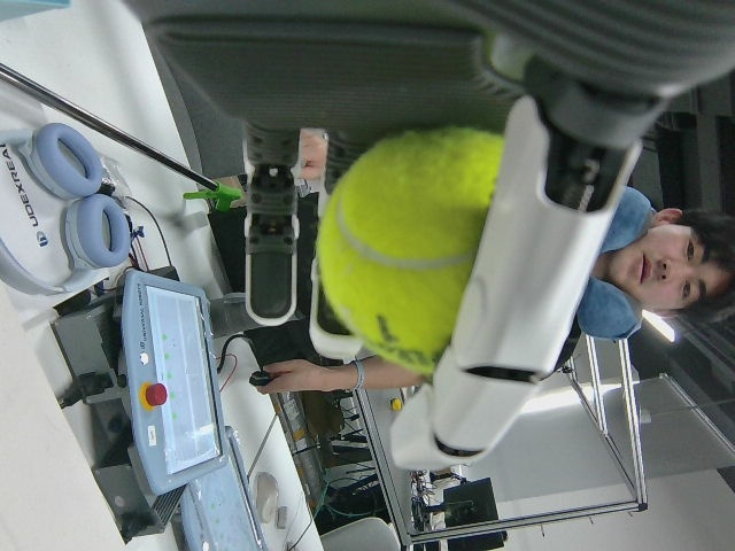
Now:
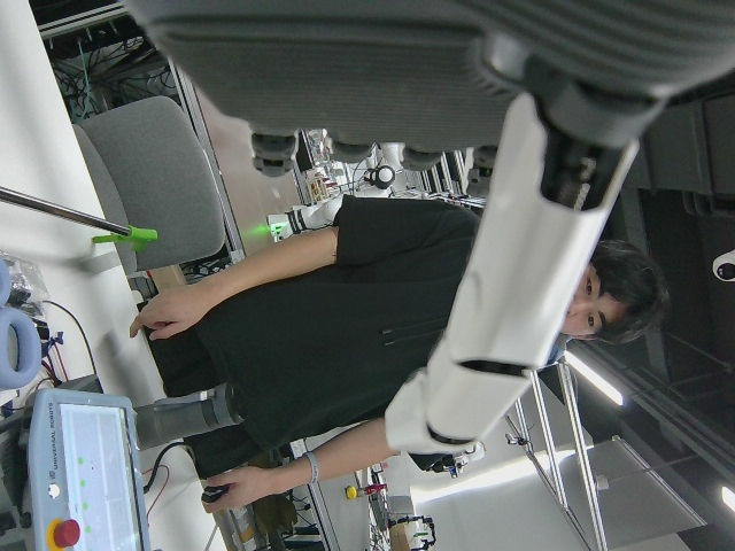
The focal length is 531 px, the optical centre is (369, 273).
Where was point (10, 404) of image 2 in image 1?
[102, 285]
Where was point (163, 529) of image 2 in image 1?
[232, 410]
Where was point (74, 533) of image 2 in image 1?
[162, 394]
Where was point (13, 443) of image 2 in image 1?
[108, 316]
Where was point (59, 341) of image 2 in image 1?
[140, 234]
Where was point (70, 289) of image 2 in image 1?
[147, 188]
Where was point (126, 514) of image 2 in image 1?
[203, 388]
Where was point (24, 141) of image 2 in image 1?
[102, 42]
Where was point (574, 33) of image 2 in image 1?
on the gripper
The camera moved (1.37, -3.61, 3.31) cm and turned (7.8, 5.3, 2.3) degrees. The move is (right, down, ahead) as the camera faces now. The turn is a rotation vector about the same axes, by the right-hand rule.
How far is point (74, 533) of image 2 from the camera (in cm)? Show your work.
In image 1: (162, 394)
Lens distortion: small
Corrected for the turn = (162, 394) rotated by (-7.8, -5.3, -2.3) degrees = (99, 490)
Disparity in y = 490 - 533 = -43 px
Pixels from centre = 490 - 273 = 217 px
Depth = (focal length * move down - pixels from centre * move ahead) / disparity = (531 * (-3.61) - 217 * 3.31) / (-43) = (-1916.91 - 718.27) / (-43) = -2635.18 / (-43) = 61.3 cm
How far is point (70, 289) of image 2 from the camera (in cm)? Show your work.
In image 1: (147, 188)
Lens distortion: small
Corrected for the turn = (147, 188) rotated by (-7.8, -5.3, -2.3) degrees = (88, 269)
Disparity in y = 269 - 289 = -20 px
Pixels from centre = 269 - 273 = -4 px
Depth = (focal length * move down - pixels from centre * move ahead) / disparity = (531 * (-3.61) - (-4) * 3.31) / (-20) = (-1916.91 - (-13.24)) / (-20) = -1903.67 / (-20) = 95.2 cm
